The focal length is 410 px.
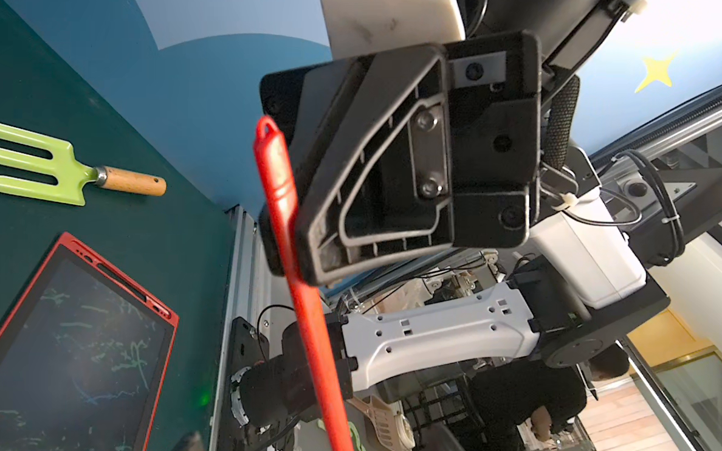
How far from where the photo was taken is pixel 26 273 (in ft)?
0.978

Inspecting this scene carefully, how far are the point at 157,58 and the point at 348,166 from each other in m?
0.501

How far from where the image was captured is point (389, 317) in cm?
45.2

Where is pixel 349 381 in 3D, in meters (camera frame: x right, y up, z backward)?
(-0.014, -0.144, -0.413)

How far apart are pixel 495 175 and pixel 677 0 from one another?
624 mm

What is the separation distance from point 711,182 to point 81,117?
815 mm

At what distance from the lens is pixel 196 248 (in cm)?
51.5

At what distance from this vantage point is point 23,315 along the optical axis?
0.283 m

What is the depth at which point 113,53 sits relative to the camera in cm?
47.0

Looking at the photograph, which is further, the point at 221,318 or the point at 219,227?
the point at 219,227

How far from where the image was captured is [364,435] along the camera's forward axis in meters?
0.728

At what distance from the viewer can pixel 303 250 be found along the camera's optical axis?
0.093 metres

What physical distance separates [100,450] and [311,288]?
31.0 cm

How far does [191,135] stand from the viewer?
1.849 feet

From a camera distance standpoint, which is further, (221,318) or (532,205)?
(221,318)

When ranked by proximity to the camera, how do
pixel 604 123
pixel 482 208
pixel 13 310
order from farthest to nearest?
pixel 604 123 → pixel 13 310 → pixel 482 208

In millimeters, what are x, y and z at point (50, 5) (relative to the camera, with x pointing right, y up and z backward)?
(-357, 236, -421)

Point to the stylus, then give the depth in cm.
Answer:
[302,287], 9.8 cm
